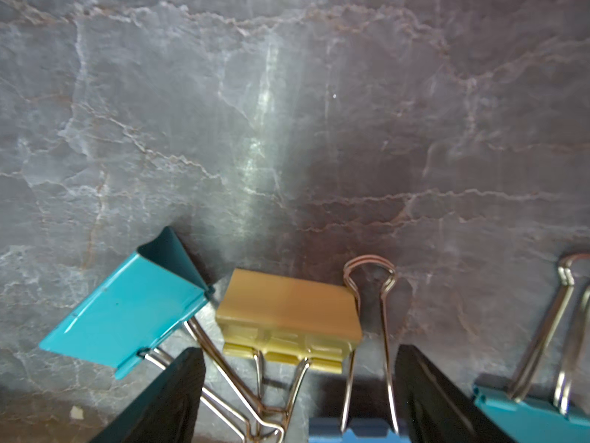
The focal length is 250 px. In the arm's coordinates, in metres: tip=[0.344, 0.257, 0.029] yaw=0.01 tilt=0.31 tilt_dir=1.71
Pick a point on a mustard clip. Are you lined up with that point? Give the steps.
Mustard clip: pixel (287, 305)
Where the gripper would land: (298, 356)
Offset right in the image ≈ -0.004 m
Offset up in the image ≈ 0.020 m
Image right, in the arm's axes = (cos(yaw), sin(yaw)) = (cos(0.01), sin(0.01)) = (1.000, 0.010)
Image up, in the arm's axes = (-sin(yaw), cos(yaw)) = (-0.010, 1.000)
Move = offset right * image right + offset up * image up = -0.004 * (1.000, 0.010) + 0.020 * (-0.010, 1.000) = (-0.004, 0.020) m
Goal = tip + move = (0.344, 0.257) + (-0.004, 0.020) = (0.340, 0.277) m
Distance to move = sqrt((-0.004)^2 + 0.020^2) = 0.02040 m
Lined up (within 0.02 m)? 0.02040 >= 0.02, so no
